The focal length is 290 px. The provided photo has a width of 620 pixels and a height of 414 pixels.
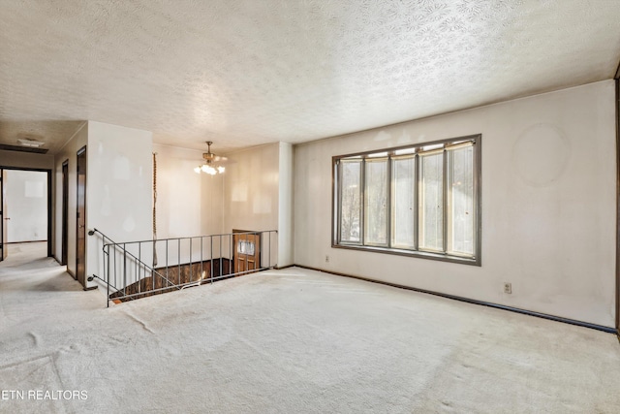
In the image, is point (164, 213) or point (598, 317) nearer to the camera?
point (598, 317)

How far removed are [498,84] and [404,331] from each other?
2792 millimetres

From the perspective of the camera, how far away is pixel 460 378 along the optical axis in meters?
2.19

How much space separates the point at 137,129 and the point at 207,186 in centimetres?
230

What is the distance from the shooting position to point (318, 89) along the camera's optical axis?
3230mm

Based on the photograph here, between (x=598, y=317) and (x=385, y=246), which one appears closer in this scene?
(x=598, y=317)

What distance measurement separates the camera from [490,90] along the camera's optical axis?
3266 millimetres

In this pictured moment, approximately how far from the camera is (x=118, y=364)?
92.7 inches

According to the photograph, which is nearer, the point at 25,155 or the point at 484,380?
the point at 484,380

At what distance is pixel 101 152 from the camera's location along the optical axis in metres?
4.50

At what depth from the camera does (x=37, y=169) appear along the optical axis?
692 cm

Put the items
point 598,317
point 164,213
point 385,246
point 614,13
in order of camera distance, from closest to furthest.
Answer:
point 614,13 < point 598,317 < point 385,246 < point 164,213

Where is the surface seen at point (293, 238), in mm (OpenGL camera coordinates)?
(-360, -657, -6168)

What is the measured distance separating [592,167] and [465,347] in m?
2.33

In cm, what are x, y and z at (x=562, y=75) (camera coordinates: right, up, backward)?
(249, 130, -288)

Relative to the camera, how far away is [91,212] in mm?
4422

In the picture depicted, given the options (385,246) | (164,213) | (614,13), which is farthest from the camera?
(164,213)

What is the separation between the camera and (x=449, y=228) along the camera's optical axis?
166 inches

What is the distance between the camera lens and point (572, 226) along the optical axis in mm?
3162

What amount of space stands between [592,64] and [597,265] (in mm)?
1982

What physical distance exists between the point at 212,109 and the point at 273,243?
2998 millimetres

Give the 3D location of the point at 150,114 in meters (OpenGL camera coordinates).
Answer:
(-2.25, 1.30, -4.11)

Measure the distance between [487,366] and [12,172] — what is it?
43.4ft
